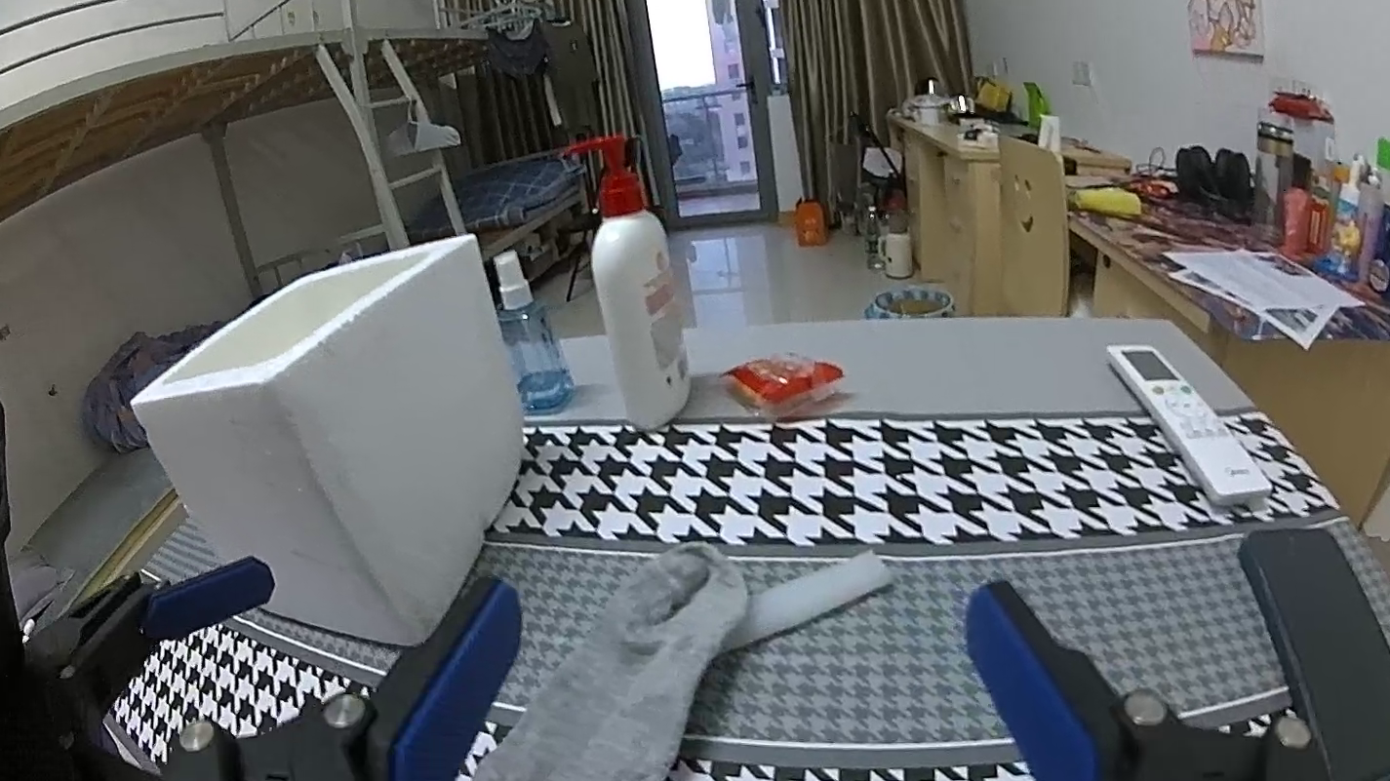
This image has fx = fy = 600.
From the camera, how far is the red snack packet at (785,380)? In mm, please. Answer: 378 mm
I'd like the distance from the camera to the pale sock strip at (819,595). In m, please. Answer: 0.244 m
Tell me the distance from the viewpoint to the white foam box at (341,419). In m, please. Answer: 0.199 m
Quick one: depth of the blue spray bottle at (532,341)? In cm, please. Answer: 40.4 cm
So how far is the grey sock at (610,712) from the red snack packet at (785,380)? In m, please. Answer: 0.235 m
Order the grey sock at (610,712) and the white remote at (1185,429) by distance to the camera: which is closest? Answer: the grey sock
